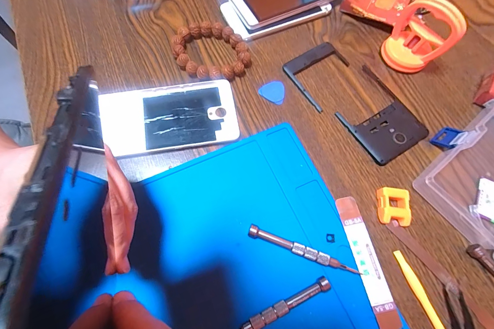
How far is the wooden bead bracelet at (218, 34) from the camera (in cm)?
30.0
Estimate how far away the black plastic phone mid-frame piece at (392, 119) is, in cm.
28.0
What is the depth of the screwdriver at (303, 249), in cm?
22.8
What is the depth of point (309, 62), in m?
0.29
